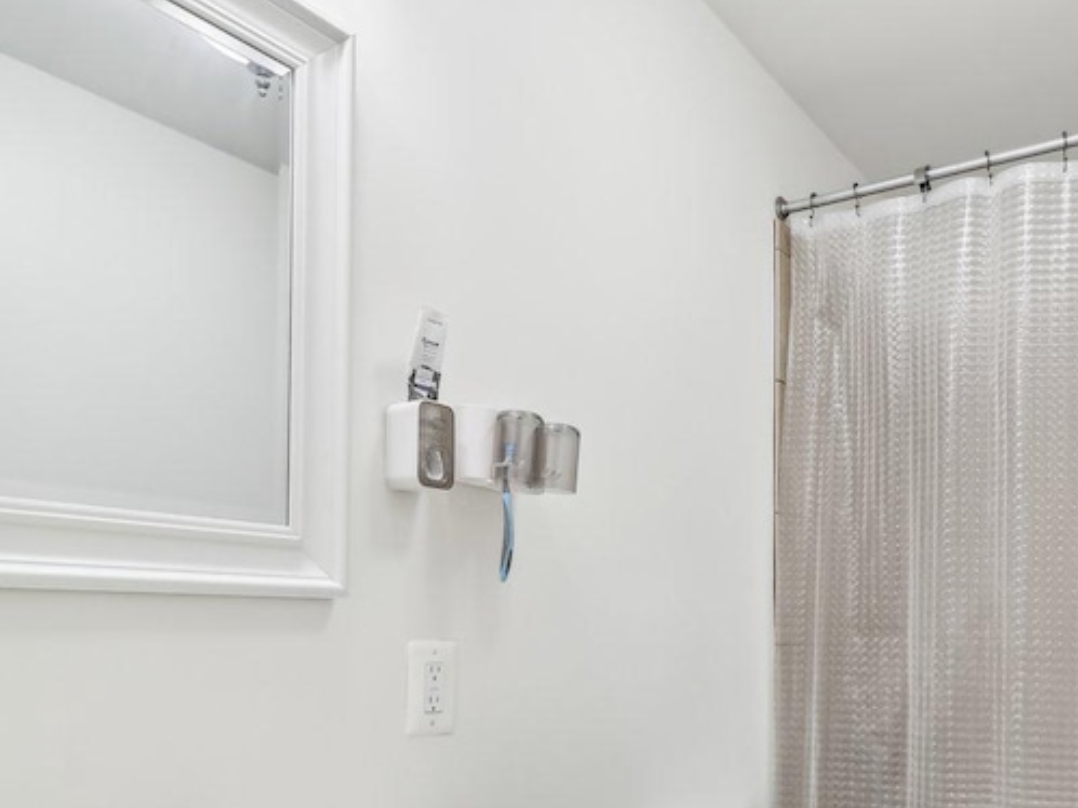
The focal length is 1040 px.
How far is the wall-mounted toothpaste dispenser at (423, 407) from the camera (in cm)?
127.1
